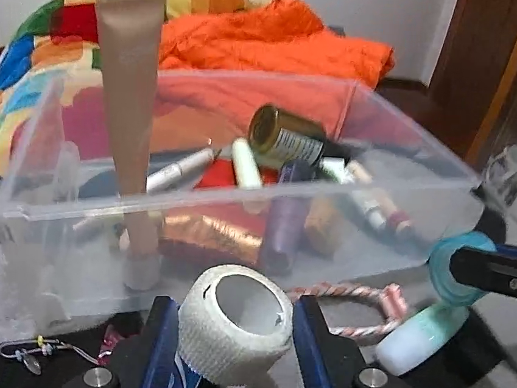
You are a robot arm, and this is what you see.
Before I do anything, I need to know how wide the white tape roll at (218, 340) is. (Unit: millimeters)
~37 mm
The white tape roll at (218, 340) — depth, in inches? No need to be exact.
~4 in
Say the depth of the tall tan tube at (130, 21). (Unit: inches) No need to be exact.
~4 in
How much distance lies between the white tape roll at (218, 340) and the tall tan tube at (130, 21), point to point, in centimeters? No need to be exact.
~11 cm
